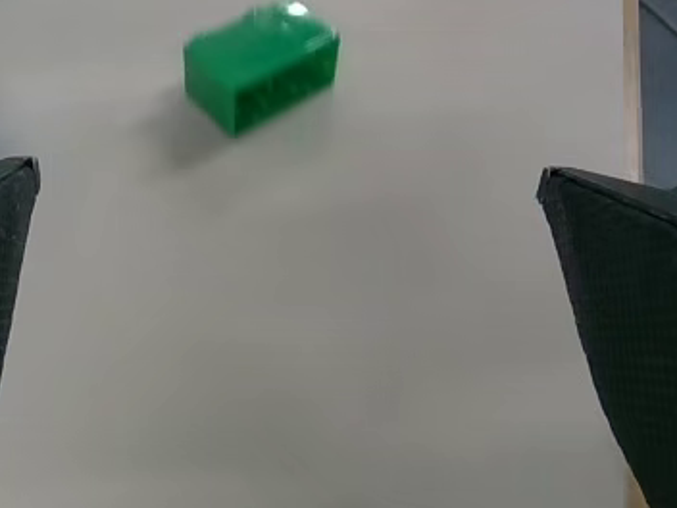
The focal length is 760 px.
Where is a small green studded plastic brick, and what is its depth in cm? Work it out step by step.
Pixel: (249, 70)
Endpoints: (191, 97), (331, 28)
Size in the image = √((331 - 191)² + (97 - 28)²) = 156 px
True size ≈ 3.6 cm
Depth = focal length × true size / size in the image = 760 × 3.6 / 156 = 17.5 cm
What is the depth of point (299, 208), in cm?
15.5
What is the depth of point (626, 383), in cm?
8.1
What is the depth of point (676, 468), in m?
0.07
